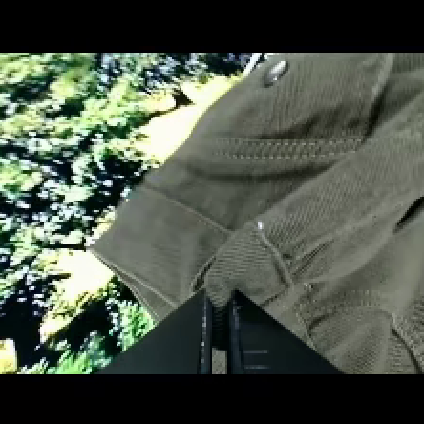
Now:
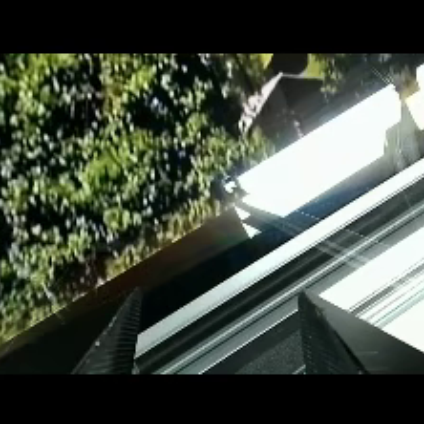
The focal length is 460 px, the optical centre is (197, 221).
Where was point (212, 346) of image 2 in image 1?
out of view
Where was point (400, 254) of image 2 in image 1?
out of view
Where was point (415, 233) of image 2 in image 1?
out of view
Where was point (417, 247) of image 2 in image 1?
out of view
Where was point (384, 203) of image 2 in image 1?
out of view
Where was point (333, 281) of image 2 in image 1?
out of view
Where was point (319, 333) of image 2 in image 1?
on the gripper
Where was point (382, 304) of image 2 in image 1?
out of view
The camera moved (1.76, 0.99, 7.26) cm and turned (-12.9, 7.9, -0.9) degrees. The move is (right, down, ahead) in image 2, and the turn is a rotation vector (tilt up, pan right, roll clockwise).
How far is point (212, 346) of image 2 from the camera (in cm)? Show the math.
Match in image 1: out of view, so can't triangulate
Estimated depth ~ 26.9 cm
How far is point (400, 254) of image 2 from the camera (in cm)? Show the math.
Match in image 1: out of view, so can't triangulate
Estimated depth ~ 29.7 cm
